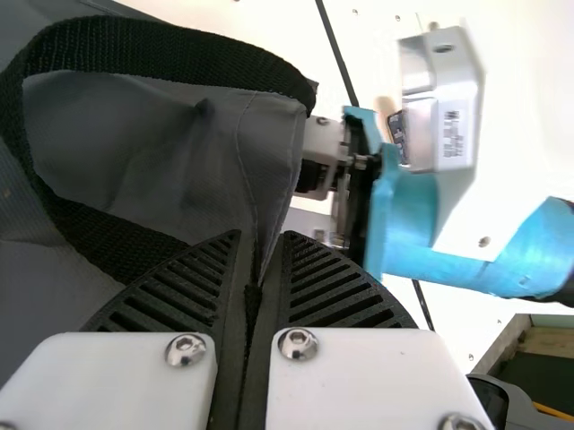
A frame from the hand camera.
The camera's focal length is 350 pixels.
the spot at x=308, y=67 camera distance: 531 mm
camera-to-spot at x=556, y=399 distance: 1606 mm
the spot at x=360, y=58 camera distance: 611 mm
the spot at x=223, y=18 depth value: 454 mm
lens-to-spot at x=303, y=20 distance: 544 mm
the spot at x=389, y=14 camera depth: 695 mm
viewer distance to the spot at x=545, y=385: 1711 mm
